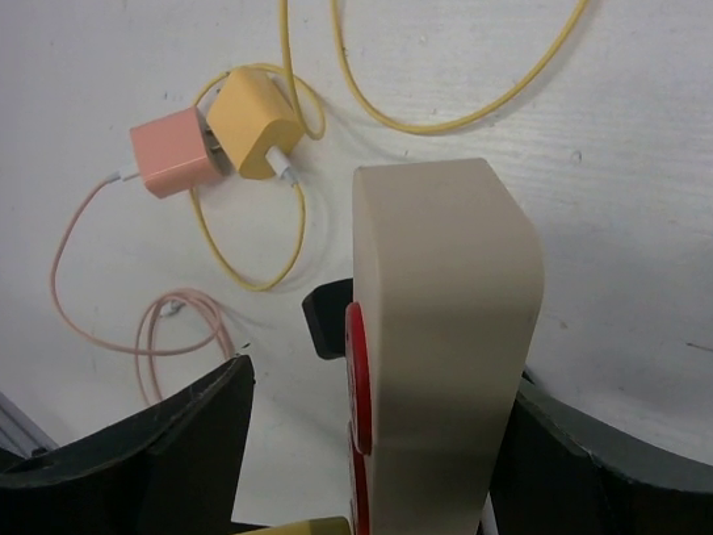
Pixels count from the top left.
Q1. Listing them right to left as the camera sees them, which should I name first, the beige socket strip or the yellow charger block at pixel x=252, y=118?
A1. the beige socket strip

Q2. For an observer opposite the camera and looking at it, does the yellow charger block at pixel x=252, y=118 appear to the left of the beige socket strip?
A2. no

